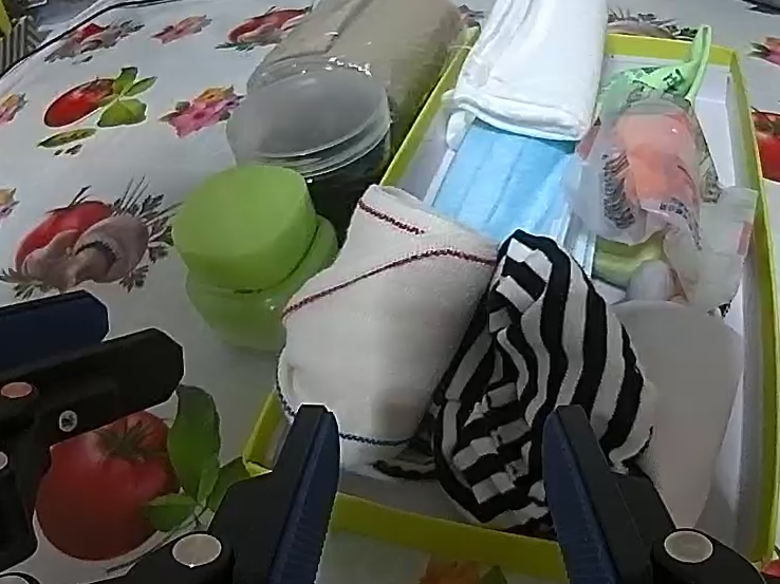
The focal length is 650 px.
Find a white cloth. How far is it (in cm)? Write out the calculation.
Location: (376, 326)
Endpoints: (298, 291), (447, 366)
Apparent span = √((447 - 298)² + (366 - 291)²) = 167 px
Physical span ≈ 4.7 cm
Depth = focal length · physical span / apparent span = 650 · 4.7 / 167 = 18.3 cm
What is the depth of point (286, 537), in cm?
8.4
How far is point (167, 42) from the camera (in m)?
0.507
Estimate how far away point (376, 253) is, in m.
0.172
